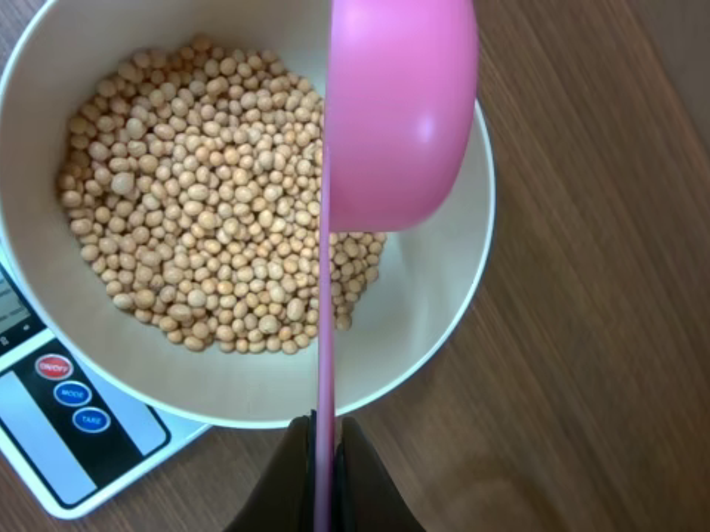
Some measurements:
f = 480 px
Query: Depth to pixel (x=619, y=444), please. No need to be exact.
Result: 0.33 m
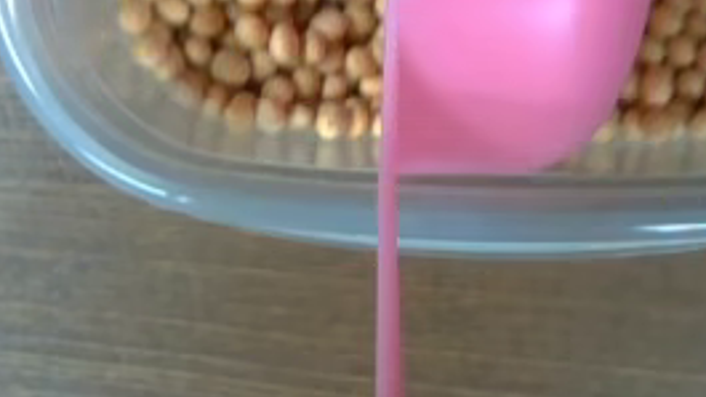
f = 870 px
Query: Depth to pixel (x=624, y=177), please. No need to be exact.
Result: 0.14 m
